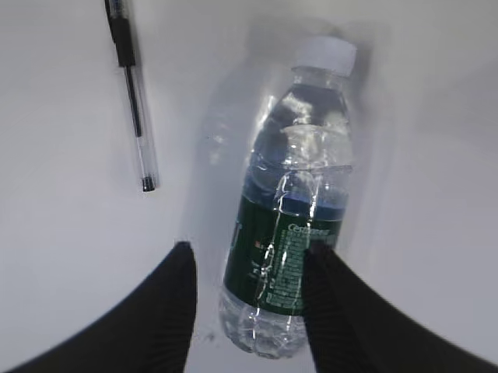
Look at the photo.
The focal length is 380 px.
Operator: What distance lies between the pen @ (x=114, y=15) and the tips of the gripper? Give it in centimeters.
Robot: 19.3 cm.
Operator: Left or right: which way must the jaws travel to line up with the bottle @ (x=294, y=192)?
Robot: Right.
Operator: How far must the jaws travel forward to reach the level of the bottle @ (x=294, y=192)? Give it in centimeters.
Robot: 7.3 cm.
